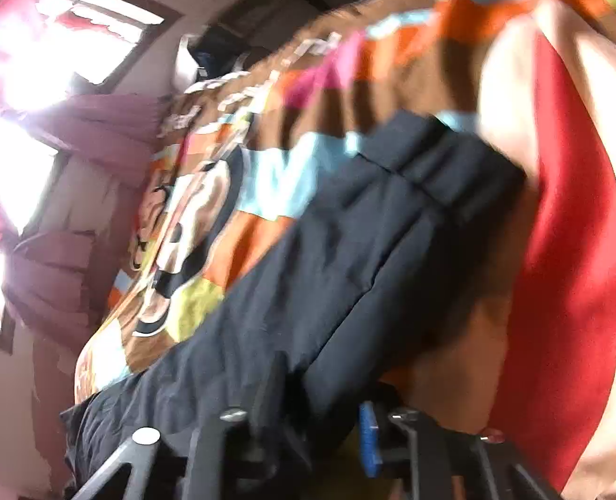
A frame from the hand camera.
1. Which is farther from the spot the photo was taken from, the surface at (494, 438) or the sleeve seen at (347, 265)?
The sleeve seen at (347, 265)
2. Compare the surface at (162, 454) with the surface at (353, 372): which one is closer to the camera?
The surface at (162, 454)
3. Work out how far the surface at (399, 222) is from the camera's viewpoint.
10.3 centimetres
